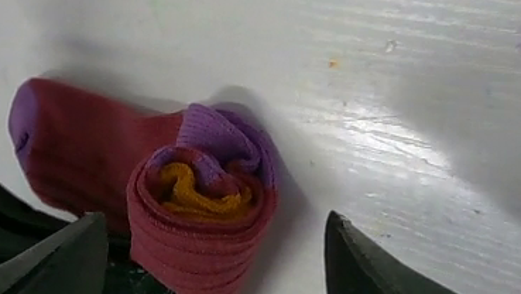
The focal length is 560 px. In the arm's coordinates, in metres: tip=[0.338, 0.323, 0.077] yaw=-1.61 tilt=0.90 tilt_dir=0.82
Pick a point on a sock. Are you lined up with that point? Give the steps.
Sock: at (82, 142)
Spot straight below the gripper: (346, 169)
Gap right in the picture ≈ -0.140 m
Gap up in the picture ≈ -0.016 m (measured in the arm's xy plane; from this camera angle, the point appears above the landing spot)
Picture right, in the arm's axes = (cos(yaw), sin(yaw)) = (cos(-1.61), sin(-1.61)) = (-0.039, -0.999)
Picture up, in the arm's axes = (-sin(yaw), cos(yaw)) = (0.999, -0.039)
Move = gap right · picture right + gap up · picture up = -0.140 · (-0.039, -0.999) + (-0.016) · (0.999, -0.039) = (-0.011, 0.140) m
Goal = tip + move = (0.338, 0.323) + (-0.011, 0.140) = (0.327, 0.463) m
Distance to move = √((-0.011)² + 0.140²) = 0.140 m
Lined up (within 0.02 m)? 0.140 ≥ 0.02, so no
